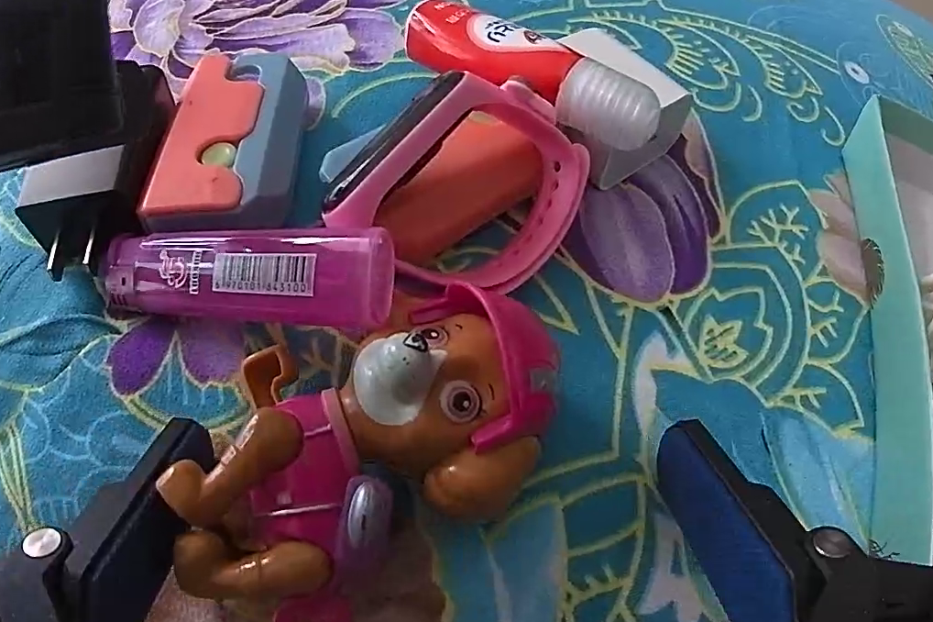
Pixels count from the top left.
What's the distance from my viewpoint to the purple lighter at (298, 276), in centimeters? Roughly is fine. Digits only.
11
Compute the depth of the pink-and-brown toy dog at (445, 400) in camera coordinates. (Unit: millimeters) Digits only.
97
